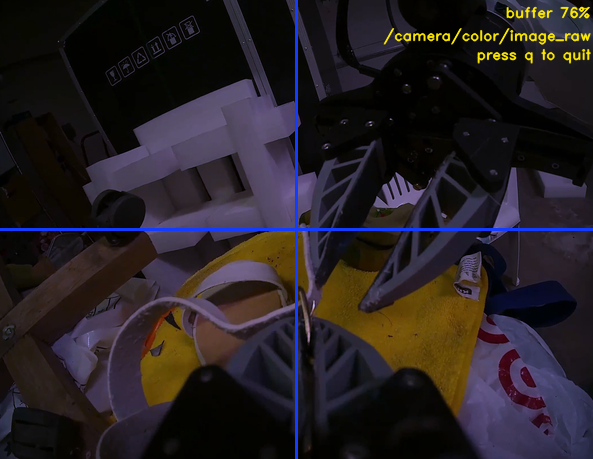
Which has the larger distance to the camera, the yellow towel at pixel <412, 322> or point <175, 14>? point <175, 14>
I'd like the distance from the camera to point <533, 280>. about 106.8 cm
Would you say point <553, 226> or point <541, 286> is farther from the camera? point <553, 226>
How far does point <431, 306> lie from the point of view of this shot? about 21.0 cm
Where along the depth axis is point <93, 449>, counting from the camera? about 15.0 cm
